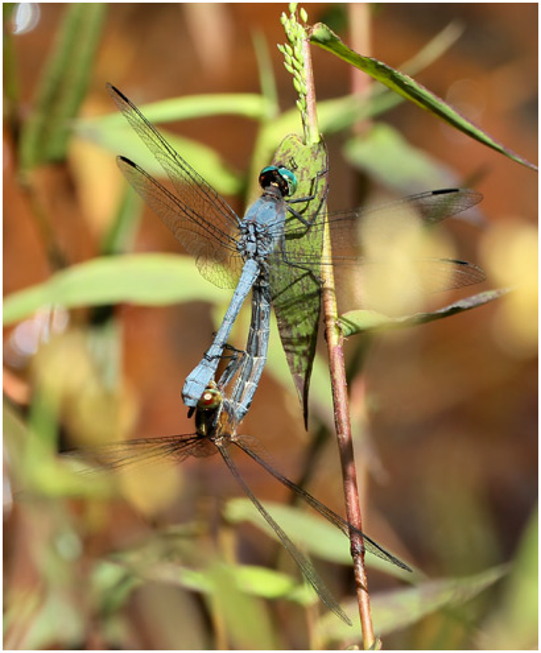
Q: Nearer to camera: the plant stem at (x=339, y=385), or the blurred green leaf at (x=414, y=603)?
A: The plant stem.
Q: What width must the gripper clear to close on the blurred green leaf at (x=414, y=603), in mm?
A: 7 mm.
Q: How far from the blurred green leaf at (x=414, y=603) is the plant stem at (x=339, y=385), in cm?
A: 7.5 cm.
